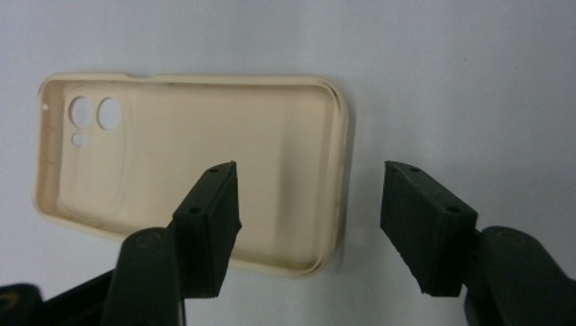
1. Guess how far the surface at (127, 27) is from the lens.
Looks like 156 mm.
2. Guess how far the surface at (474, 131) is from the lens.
Looks like 107 mm.
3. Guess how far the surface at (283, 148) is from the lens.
Looks like 130 mm.
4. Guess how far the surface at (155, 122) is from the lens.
Looks like 151 mm.
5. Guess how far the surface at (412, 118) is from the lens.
Looks like 114 mm.
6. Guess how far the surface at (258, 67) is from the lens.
Looks like 133 mm.
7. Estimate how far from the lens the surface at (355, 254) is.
Its depth is about 121 mm.
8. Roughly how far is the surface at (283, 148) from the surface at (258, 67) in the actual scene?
I get 39 mm.
